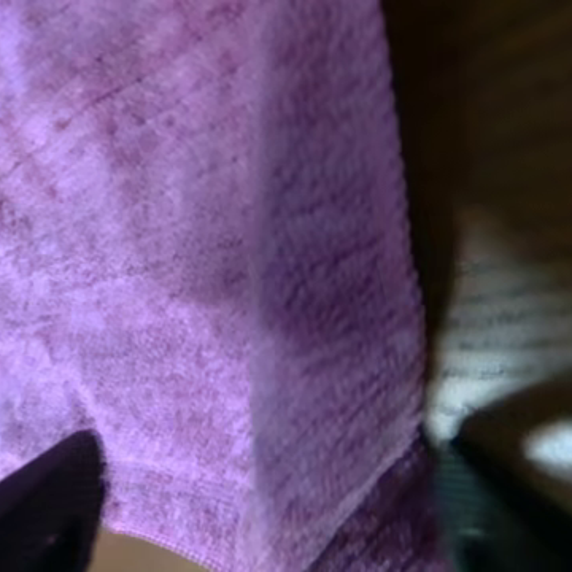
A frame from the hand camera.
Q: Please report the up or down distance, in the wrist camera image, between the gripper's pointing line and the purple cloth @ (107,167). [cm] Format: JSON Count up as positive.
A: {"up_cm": 4.5}
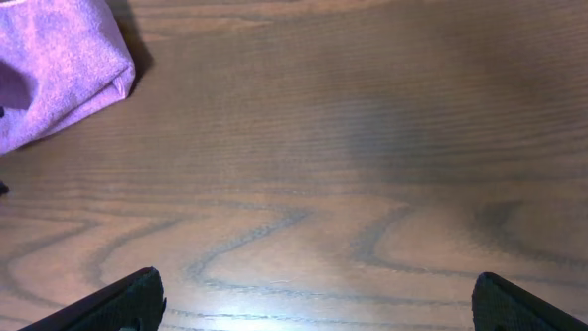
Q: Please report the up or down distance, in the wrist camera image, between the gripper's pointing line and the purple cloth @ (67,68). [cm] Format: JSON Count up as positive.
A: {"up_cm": 4.2}
